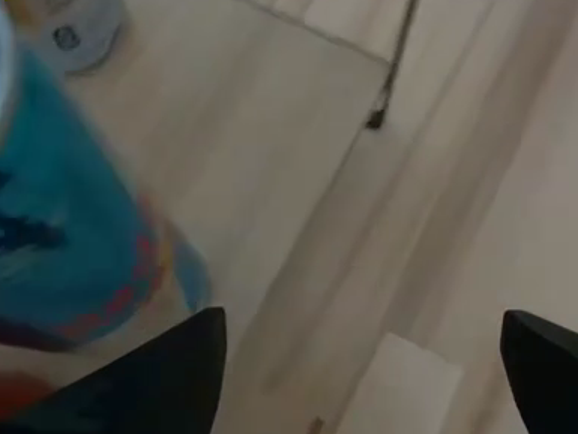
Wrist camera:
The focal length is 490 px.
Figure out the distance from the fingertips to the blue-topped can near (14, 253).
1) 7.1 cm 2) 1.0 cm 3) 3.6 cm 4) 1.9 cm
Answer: 1) 7.1 cm
